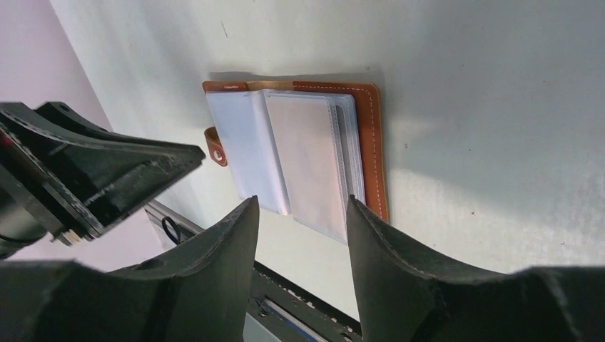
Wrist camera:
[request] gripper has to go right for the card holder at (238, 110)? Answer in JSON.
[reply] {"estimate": false}
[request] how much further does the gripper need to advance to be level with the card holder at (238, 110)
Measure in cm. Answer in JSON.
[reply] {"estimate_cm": 9.1}
